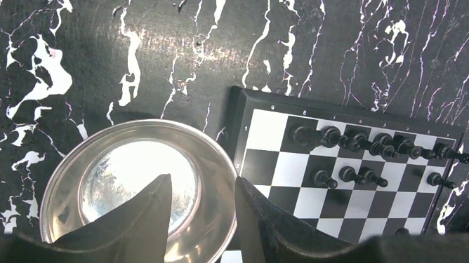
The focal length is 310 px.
If someone wants the gripper to touch the black pawn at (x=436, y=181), which way, right or left, should they move it in the camera's view? Return JSON. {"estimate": "right"}
For someone being photographed and looking back at this camera, is the board at (x=353, y=211) on their right or left? Return JSON. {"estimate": "left"}
Suppose a toy car drives from the black pawn straight to the photo's left side. Does it have to cross the middle of the photo? Return JSON. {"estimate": "yes"}
Which way should the steel bowl at (x=142, y=149) slide to reach the farther side edge of the photo, left or right? Return JSON. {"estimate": "right"}
